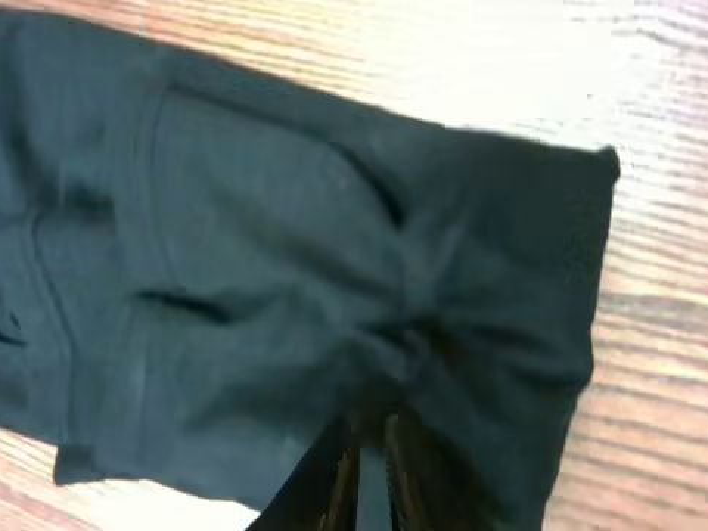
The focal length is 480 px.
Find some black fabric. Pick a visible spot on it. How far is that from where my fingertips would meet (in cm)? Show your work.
Where the fingertips would meet: pixel (369, 439), depth ≈ 9.5 cm
Black fabric: pixel (224, 257), depth ≈ 19.1 cm
Forward = object depth - fingertip depth = 19.1 - 9.5 = 9.6 cm
Right of the fingertips ≈ -5.8 cm
Down from the fingertips ≈ -3.7 cm
Total distance = √(forward² + right² + down²) = √(9.6² + (-5.8)² + (-3.7)²) = 11.8 cm
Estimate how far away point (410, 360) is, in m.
0.183
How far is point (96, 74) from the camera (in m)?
0.199
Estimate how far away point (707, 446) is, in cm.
17.2
